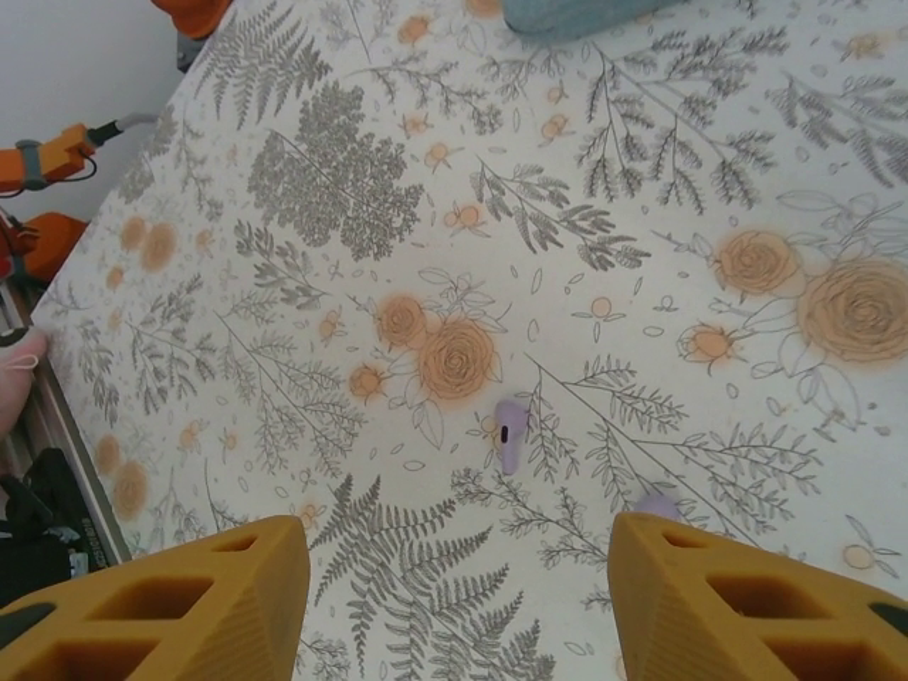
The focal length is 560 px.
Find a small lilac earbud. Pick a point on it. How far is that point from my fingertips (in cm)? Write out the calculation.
Where the fingertips would meet: at (458, 543), depth ≈ 9.4 cm
Small lilac earbud: at (512, 417), depth ≈ 25.2 cm
Forward = object depth − fingertip depth = 25.2 − 9.4 = 15.8 cm
Right of the fingertips ≈ 2.5 cm
Down from the fingertips ≈ 0.1 cm
Distance = √(forward² + right² + down²) = √(15.8² + 2.5² + 0.1²) = 16.0 cm
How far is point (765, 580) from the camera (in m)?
0.071
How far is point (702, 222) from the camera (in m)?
0.242
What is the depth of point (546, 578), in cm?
24.3
